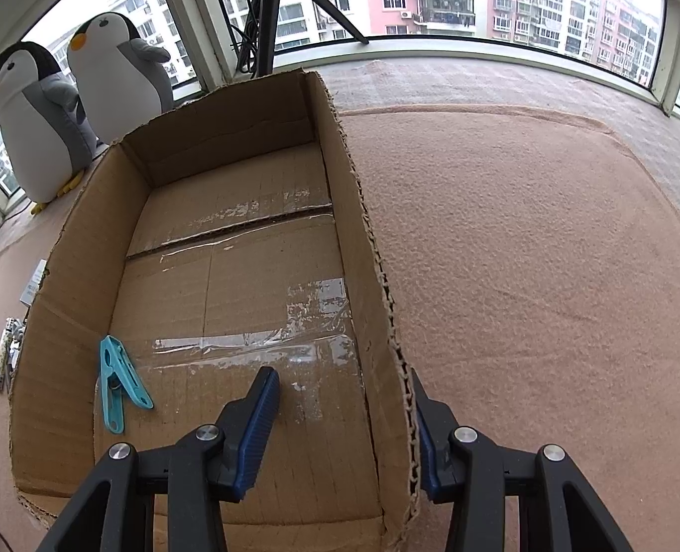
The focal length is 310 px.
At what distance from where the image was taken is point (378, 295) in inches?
3.19

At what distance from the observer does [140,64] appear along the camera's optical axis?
0.241m

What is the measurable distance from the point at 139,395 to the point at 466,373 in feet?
0.502

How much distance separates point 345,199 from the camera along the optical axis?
0.395 ft

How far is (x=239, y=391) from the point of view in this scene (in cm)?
12.3

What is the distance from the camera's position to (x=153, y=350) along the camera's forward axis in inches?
5.51

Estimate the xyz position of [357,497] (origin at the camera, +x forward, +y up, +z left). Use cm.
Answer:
(9.4, -8.3, -0.7)

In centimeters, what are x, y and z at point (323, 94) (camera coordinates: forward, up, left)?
(15.0, 10.2, 0.9)

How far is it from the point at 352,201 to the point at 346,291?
0.052 metres

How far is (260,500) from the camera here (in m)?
0.096

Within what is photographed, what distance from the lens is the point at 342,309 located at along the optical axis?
13.9 centimetres

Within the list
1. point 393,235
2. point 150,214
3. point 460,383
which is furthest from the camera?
point 150,214

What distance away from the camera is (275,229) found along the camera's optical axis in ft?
0.569

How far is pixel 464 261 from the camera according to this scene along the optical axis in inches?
5.91

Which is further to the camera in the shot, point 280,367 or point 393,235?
point 393,235

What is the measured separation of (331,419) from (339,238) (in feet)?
0.294

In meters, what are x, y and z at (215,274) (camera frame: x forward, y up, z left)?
(0.162, 0.002, 0.070)

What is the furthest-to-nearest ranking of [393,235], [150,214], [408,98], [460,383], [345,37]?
[345,37], [408,98], [150,214], [393,235], [460,383]

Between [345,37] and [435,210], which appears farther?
[345,37]

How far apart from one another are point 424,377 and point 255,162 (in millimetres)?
187

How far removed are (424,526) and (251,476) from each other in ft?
0.246

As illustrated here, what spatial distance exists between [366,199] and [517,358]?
0.406 feet
